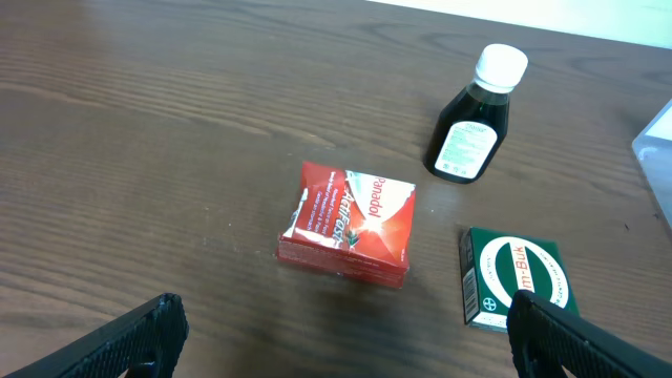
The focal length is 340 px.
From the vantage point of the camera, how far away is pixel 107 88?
339mm

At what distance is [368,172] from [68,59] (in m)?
0.350

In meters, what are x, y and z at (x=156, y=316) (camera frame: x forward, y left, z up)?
(0.080, 0.043, -0.030)

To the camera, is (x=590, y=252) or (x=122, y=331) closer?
(x=122, y=331)

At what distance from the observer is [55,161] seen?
27.4 cm

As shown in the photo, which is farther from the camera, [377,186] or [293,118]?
[293,118]

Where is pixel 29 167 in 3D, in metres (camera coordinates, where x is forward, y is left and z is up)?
(0.268, 0.245, 0.017)

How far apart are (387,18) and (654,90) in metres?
0.366

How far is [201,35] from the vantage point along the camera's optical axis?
42.3cm

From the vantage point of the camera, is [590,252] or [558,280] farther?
[590,252]

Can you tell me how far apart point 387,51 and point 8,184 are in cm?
40.2

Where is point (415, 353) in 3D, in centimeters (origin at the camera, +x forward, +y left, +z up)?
(20.5, -4.6, -9.9)

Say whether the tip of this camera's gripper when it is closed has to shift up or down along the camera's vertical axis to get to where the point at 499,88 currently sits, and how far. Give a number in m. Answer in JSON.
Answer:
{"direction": "up", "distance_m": 0.102}

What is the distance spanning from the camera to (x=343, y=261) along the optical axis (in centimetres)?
22.0

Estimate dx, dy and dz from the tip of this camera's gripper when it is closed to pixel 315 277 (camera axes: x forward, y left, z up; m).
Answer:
(0.135, 0.015, -0.026)

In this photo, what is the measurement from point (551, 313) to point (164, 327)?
93 millimetres

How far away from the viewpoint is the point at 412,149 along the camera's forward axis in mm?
321

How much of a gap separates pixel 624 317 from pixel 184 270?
0.300 m

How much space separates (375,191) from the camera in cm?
24.0

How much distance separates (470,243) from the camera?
235mm

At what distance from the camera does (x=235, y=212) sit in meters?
0.258

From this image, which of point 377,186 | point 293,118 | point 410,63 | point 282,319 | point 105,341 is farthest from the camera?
point 410,63

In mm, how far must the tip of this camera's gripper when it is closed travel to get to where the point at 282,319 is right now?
129

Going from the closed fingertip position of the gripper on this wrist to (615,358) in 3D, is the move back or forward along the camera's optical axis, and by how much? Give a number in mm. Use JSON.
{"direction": "back", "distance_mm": 34}

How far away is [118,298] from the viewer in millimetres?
209

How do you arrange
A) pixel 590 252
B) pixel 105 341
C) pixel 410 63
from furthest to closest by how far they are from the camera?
1. pixel 410 63
2. pixel 590 252
3. pixel 105 341

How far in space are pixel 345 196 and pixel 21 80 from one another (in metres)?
0.354
